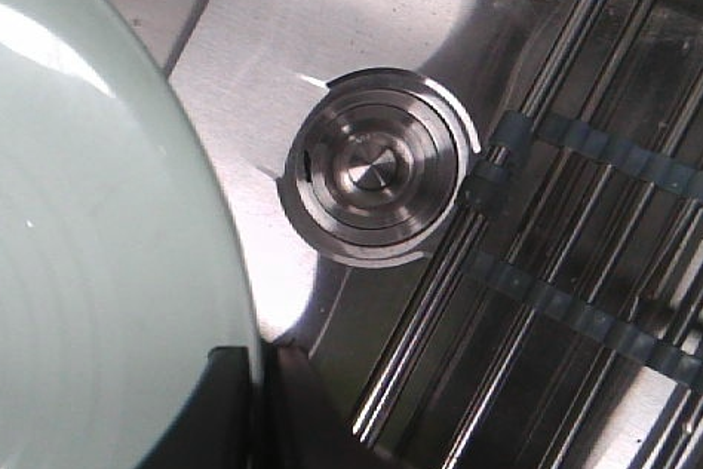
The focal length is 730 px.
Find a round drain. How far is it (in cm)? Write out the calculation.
Position in the image: (377, 159)
Opposite edges: (331, 258), (422, 76)
Size in pixels = √((422 - 331)² + (258 - 76)²) = 203 px
Real size ≈ 13.5 cm
Distance = focal length × real size / size in pixels = 730 × 13.5 / 203 = 48.5 cm
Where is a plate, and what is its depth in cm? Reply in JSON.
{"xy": [15, 273], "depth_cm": 14.5}
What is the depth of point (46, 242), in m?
0.14
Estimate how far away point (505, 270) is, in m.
0.35
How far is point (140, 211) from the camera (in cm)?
13.7
